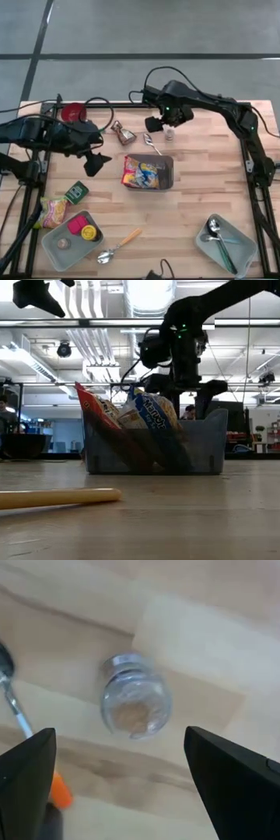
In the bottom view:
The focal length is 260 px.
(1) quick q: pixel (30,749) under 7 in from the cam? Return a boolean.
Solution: True
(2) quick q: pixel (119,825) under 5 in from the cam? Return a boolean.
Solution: False
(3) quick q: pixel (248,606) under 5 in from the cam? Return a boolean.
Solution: False
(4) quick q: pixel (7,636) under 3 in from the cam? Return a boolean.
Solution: False
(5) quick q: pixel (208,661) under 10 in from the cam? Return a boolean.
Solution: True
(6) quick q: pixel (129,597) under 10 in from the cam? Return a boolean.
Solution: True
